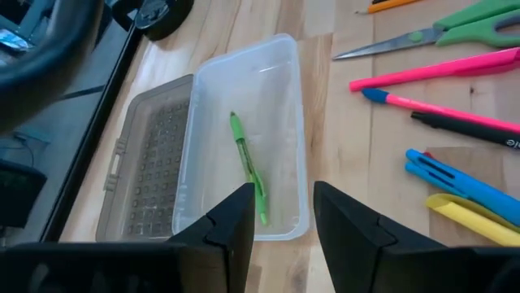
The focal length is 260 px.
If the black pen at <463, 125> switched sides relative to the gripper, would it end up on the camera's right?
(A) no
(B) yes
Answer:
A
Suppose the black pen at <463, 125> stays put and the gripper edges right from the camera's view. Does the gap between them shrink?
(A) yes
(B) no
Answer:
A
